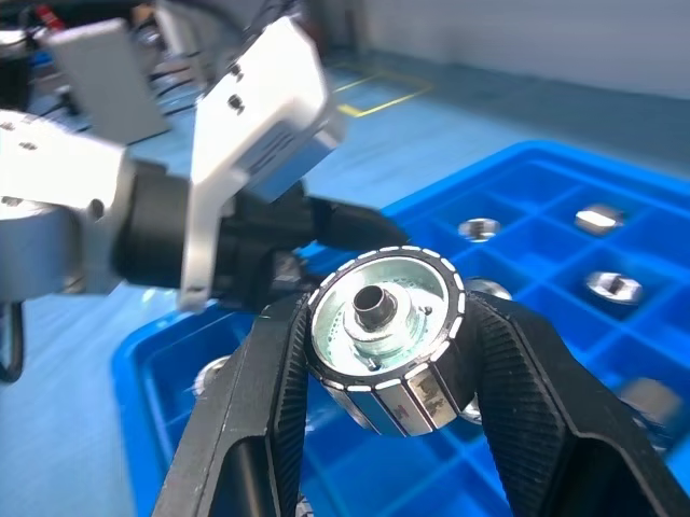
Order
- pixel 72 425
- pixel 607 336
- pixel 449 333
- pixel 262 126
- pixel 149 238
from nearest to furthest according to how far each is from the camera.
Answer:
pixel 449 333 < pixel 262 126 < pixel 149 238 < pixel 607 336 < pixel 72 425

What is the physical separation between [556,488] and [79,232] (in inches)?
6.17

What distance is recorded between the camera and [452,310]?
8.2 cm

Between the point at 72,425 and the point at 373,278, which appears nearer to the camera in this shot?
the point at 373,278

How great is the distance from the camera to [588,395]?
0.202 feet

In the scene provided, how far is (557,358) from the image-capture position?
0.067 m

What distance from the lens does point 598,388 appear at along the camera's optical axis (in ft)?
0.207

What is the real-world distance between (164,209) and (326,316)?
98 millimetres

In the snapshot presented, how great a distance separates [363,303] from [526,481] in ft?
0.136

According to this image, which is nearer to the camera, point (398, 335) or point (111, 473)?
point (398, 335)

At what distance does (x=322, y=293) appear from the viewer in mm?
101

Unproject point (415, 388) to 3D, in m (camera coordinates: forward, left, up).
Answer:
(0.078, -0.014, -0.024)

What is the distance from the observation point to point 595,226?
28.3 centimetres

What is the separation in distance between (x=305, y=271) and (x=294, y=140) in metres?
0.067

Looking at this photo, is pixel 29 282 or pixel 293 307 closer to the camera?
pixel 293 307

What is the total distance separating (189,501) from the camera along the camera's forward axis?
2.13 inches

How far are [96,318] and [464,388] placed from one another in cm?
40.0

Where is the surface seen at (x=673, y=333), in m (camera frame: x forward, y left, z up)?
(0.234, -0.185, -0.041)

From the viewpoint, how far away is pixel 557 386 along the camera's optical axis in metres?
0.063

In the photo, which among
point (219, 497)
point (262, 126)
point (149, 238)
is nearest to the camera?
point (219, 497)

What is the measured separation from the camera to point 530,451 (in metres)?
0.066

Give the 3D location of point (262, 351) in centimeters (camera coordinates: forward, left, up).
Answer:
(7.3, 1.3, -1.6)

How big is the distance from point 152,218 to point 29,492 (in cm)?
22.6
